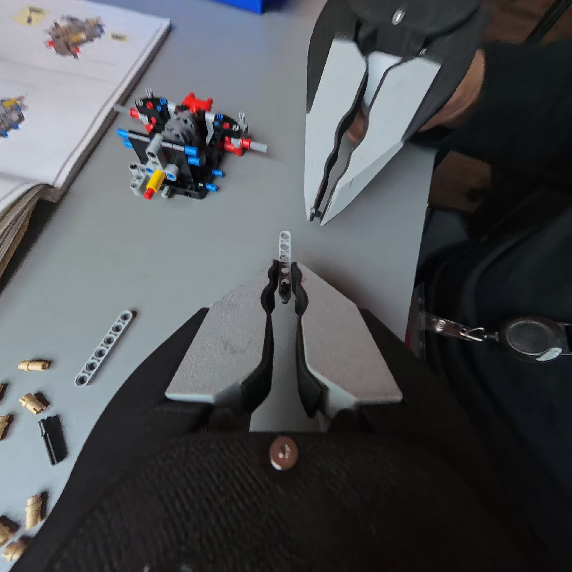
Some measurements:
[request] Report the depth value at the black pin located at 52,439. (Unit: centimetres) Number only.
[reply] 12.5
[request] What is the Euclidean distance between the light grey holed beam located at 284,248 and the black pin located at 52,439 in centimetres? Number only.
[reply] 16.2
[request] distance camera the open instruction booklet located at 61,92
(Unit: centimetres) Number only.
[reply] 21.8
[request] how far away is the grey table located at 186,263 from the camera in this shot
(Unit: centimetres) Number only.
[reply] 17.5
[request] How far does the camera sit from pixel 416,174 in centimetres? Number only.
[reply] 23.8
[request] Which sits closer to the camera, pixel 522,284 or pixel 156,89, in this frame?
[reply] pixel 522,284
